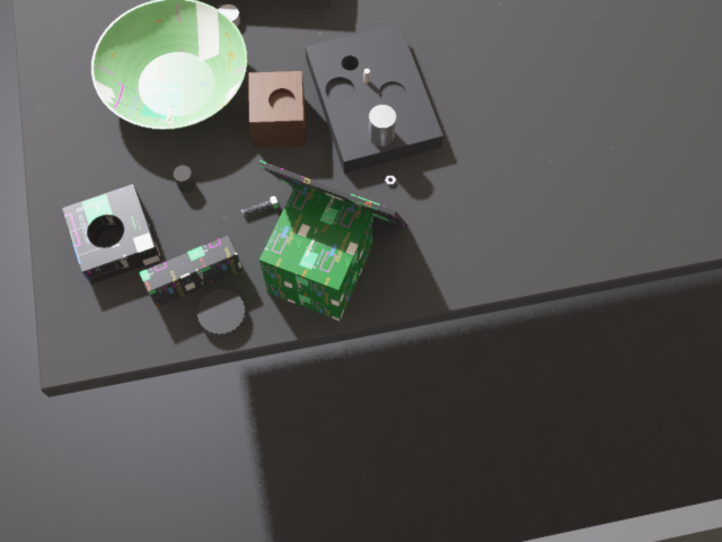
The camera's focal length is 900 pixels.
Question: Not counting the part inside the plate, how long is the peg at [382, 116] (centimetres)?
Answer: 3.9 cm

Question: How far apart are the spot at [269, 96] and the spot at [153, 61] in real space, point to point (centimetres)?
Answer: 16.6 cm

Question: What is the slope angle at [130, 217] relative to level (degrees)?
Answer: 0 degrees

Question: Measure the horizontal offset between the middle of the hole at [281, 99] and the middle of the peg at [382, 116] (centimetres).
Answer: 11.1 cm

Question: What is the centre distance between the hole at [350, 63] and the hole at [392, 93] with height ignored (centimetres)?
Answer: 6.2 cm

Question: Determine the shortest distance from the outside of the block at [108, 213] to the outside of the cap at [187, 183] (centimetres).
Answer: 4.2 cm

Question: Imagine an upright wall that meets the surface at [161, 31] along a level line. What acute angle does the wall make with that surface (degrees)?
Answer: 46 degrees

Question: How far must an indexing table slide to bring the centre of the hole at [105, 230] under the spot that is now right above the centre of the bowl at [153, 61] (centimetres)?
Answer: 20.5 cm

